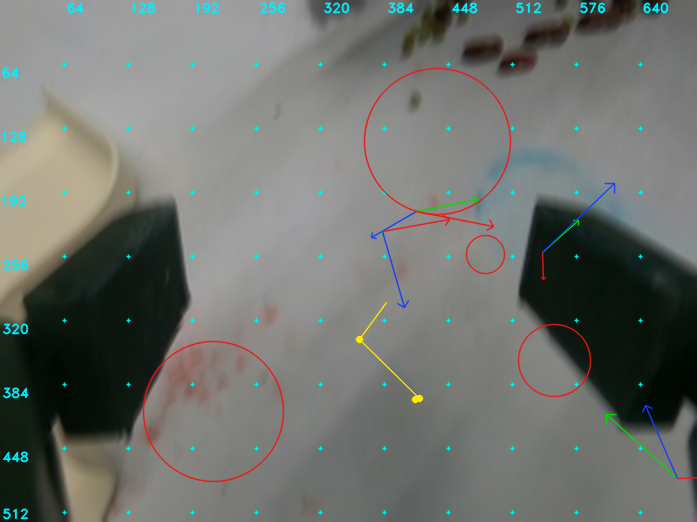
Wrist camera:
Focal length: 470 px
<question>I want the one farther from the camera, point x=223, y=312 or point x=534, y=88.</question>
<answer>point x=534, y=88</answer>
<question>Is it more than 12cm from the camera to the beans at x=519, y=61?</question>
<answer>yes</answer>
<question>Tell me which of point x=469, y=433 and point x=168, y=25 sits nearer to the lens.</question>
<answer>point x=469, y=433</answer>
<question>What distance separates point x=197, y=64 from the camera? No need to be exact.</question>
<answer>23cm</answer>
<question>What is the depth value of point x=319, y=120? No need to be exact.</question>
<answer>20cm</answer>
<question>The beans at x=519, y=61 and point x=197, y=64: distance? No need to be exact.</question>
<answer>15cm</answer>
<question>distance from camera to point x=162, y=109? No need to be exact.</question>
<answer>22cm</answer>
